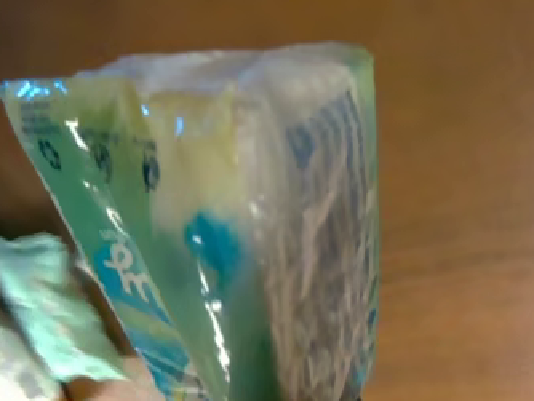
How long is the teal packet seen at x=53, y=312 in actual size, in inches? 4.1 inches
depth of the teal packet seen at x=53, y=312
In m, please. 0.346 metres
